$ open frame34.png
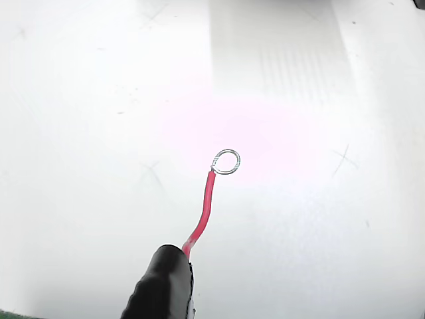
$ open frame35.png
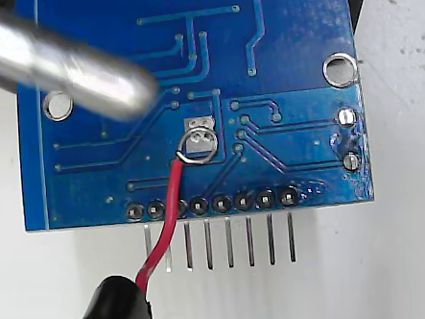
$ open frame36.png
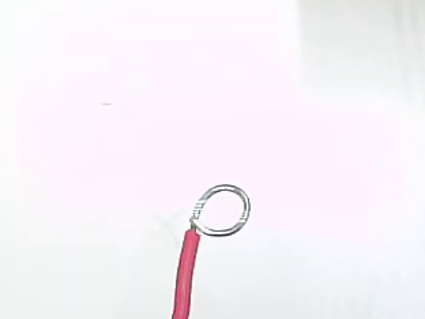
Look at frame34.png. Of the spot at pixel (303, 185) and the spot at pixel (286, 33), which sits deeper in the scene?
The spot at pixel (286, 33)
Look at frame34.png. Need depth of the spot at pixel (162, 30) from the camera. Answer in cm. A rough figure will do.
30 cm
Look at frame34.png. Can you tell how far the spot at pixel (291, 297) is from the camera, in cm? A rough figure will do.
23 cm
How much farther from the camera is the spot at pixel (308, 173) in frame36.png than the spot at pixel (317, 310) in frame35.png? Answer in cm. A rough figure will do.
4 cm
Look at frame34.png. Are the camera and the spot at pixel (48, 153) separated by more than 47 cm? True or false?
False
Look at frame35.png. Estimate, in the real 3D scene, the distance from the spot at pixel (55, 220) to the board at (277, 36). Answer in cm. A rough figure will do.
7 cm
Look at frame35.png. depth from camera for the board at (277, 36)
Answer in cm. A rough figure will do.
16 cm
